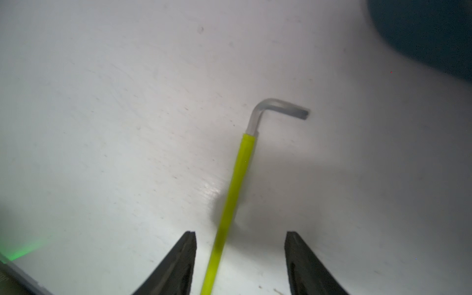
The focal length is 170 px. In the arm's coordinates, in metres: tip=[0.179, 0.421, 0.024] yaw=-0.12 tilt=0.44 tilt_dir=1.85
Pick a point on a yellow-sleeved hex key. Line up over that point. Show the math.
Yellow-sleeved hex key: at (279, 106)
Spot straight below the gripper: (241, 224)
Gap right in the image ≈ 0.023 m
Gap up in the image ≈ 0.074 m
Image right, in the arm's axes = (cos(yaw), sin(yaw)) = (cos(-0.12), sin(-0.12)) = (0.993, -0.120)
Image up, in the arm's axes = (-sin(yaw), cos(yaw)) = (0.120, 0.993)
Move = gap right · image right + gap up · image up = 0.023 · (0.993, -0.120) + 0.074 · (0.120, 0.993) = (0.032, 0.071) m
Target = tip + move = (0.179, 0.421) + (0.032, 0.071) = (0.211, 0.492) m
Distance to move = √(0.032² + 0.071²) = 0.078 m
Lined up to begin with (within 0.02 m)? 0.078 ≥ 0.02, so no
